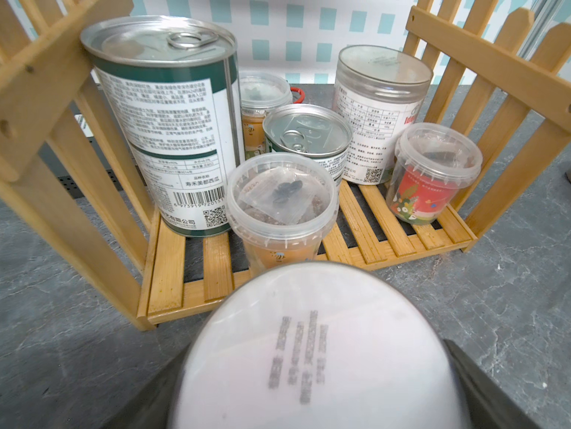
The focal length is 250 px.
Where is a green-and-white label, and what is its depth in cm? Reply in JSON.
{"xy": [172, 127], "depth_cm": 13.2}
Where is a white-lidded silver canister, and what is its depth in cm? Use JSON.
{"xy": [318, 363], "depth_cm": 7.1}
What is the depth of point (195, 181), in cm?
15.9
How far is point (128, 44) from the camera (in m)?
0.122
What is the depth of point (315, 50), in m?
0.474
